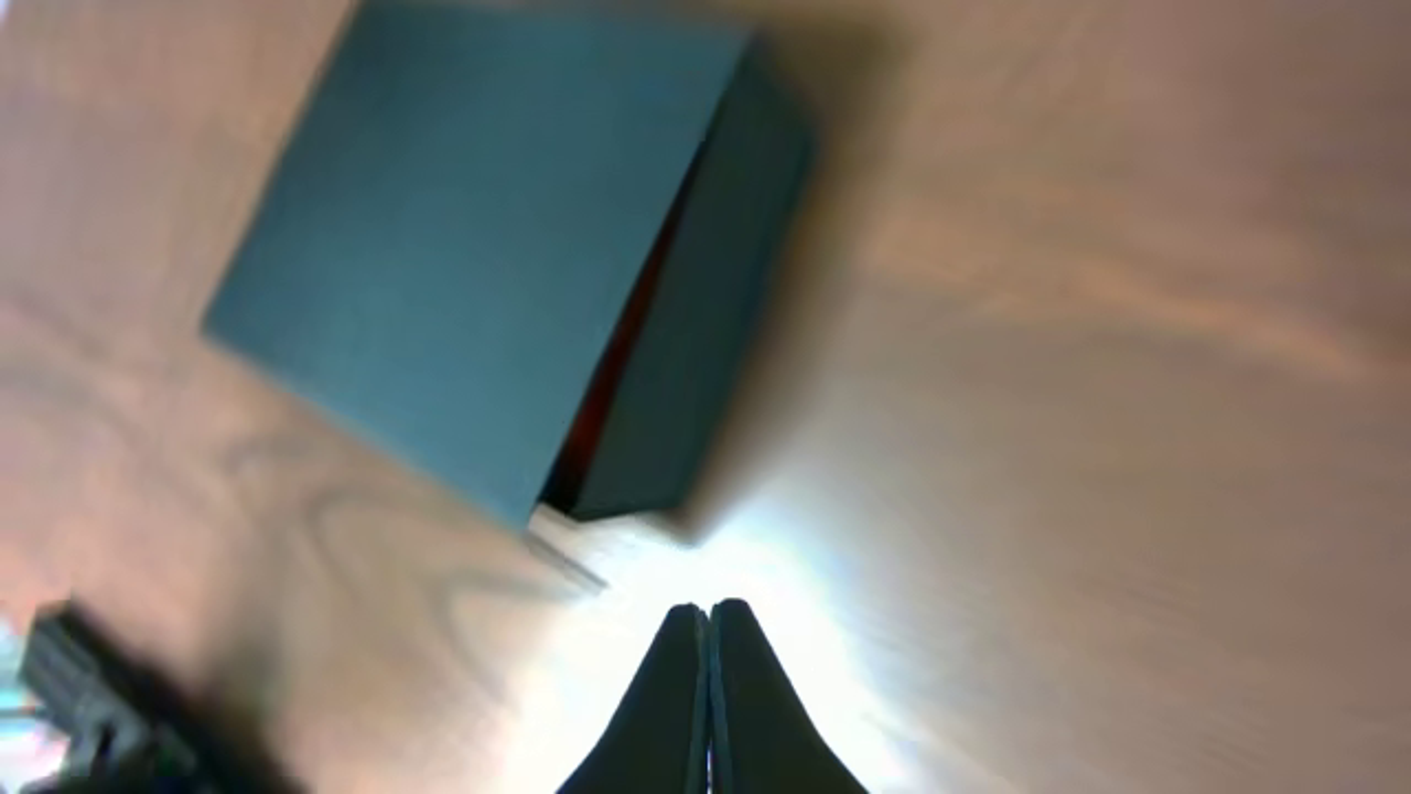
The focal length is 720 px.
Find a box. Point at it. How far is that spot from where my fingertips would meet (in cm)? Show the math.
Where the fingertips would meet: at (697, 656), depth ~ 9.5 cm
Box: at (492, 287), depth ~ 26.3 cm
Forward = object depth - fingertip depth = 26.3 - 9.5 = 16.8 cm
Right of the fingertips ~ -7.6 cm
Down from the fingertips ~ -7.4 cm
Distance = sqrt(forward**2 + right**2 + down**2) = sqrt(16.8**2 + (-7.6)**2 + (-7.4)**2) = 19.9 cm
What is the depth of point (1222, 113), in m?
0.243
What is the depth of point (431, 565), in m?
0.389
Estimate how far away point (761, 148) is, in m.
0.272
